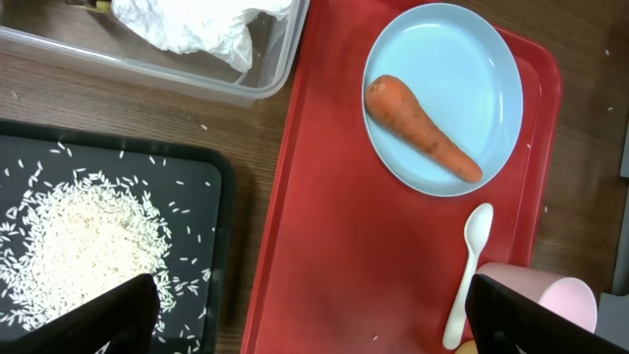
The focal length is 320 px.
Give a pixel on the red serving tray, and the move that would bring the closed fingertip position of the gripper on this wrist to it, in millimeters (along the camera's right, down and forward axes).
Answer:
[324, 245], offset (10, 29, 201)

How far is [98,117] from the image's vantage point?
244 mm

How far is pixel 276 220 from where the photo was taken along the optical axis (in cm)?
28.0

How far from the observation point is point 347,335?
30.6 centimetres

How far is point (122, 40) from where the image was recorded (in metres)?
0.245

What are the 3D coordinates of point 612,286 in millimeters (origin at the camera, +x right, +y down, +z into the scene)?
(386, 141, 410)

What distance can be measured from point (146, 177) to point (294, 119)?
5.08 inches

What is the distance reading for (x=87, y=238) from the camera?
9.47 inches

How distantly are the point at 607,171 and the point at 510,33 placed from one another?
0.230m

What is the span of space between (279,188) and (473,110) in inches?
8.69

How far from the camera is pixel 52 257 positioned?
235mm

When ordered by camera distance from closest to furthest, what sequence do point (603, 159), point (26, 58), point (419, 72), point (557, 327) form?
point (557, 327), point (26, 58), point (419, 72), point (603, 159)

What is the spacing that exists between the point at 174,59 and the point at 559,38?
16.80 inches

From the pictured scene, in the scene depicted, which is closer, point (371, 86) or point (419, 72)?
point (371, 86)

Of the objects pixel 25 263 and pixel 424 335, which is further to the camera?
pixel 424 335

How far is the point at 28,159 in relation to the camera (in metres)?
0.230

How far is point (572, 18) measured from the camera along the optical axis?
0.379 m

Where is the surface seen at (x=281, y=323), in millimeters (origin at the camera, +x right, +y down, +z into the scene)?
(-30, 131, 287)

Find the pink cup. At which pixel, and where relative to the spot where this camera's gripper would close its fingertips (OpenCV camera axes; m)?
(550,294), offset (0.200, 0.065, 0.171)
